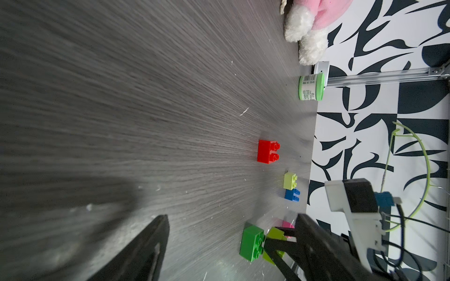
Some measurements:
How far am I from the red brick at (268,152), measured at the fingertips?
Approximately 15.0 cm
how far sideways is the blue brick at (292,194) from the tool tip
Right by 15.3 cm
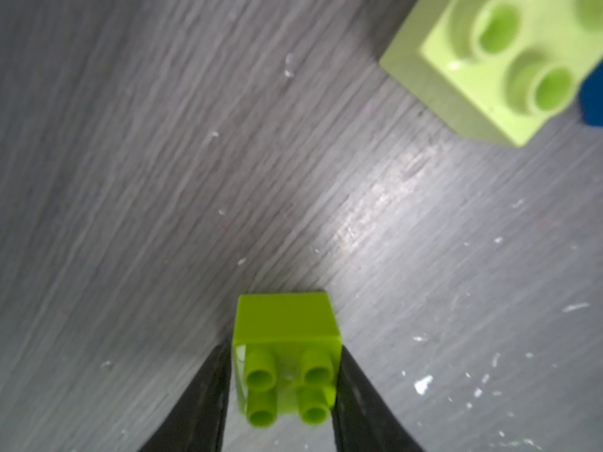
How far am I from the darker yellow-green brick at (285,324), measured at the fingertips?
Approximately 2.9 cm
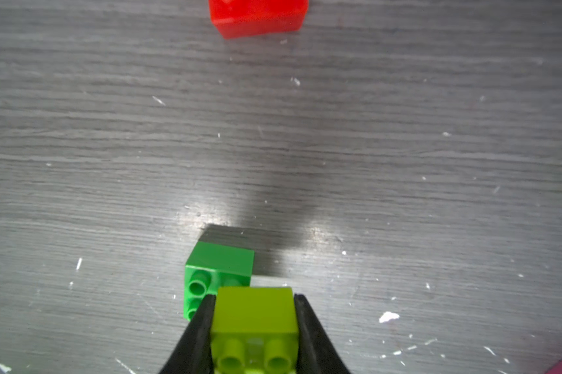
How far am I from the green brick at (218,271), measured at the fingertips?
Approximately 2.4 cm
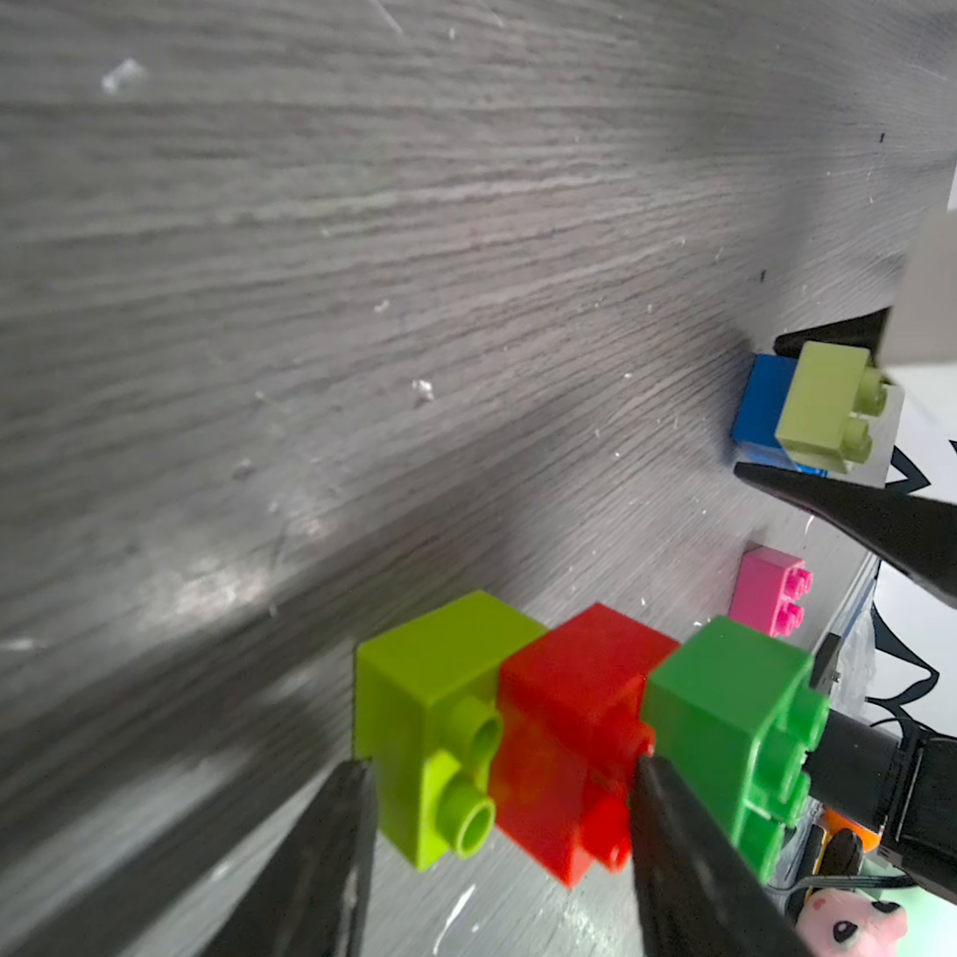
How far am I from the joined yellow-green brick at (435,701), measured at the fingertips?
Approximately 2.1 cm
